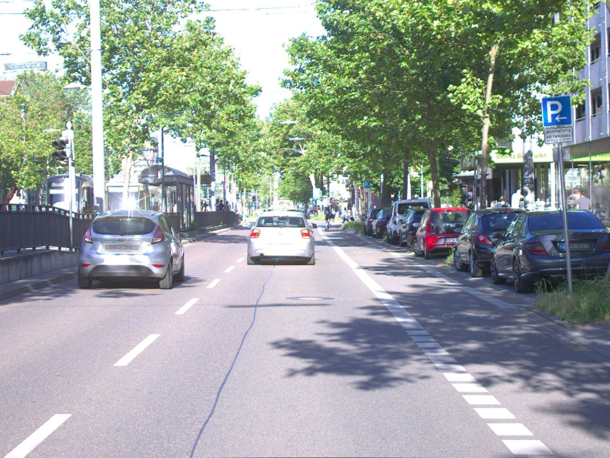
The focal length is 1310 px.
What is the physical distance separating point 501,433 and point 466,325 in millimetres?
8180

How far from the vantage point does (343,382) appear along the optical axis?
1120 cm

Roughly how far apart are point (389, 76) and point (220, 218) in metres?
39.2

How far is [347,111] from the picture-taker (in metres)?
43.2

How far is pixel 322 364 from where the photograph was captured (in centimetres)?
1243

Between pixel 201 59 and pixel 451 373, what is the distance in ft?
120

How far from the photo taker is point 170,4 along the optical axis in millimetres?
47481

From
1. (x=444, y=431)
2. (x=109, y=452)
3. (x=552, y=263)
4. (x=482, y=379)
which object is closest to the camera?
(x=109, y=452)

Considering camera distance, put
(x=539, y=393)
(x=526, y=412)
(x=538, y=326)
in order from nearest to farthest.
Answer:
(x=526, y=412)
(x=539, y=393)
(x=538, y=326)

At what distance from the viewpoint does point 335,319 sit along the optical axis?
56.9ft

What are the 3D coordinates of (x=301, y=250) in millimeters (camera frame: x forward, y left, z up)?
(33139, 78, -534)

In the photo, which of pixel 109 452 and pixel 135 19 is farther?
pixel 135 19

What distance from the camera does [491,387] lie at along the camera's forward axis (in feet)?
36.0

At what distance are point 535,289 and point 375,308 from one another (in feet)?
15.3

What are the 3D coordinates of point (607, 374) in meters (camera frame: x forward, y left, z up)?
(12.00, -2.78, -1.32)

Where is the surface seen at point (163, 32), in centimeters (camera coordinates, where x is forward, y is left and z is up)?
(4813, 521, 720)

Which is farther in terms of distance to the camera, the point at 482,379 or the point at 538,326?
the point at 538,326

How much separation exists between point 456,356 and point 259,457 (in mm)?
5836

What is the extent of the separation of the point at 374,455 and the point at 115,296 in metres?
13.6

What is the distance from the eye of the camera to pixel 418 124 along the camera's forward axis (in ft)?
152

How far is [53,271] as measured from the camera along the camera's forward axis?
2633 centimetres

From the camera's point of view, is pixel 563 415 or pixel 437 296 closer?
pixel 563 415

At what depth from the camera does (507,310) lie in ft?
62.2
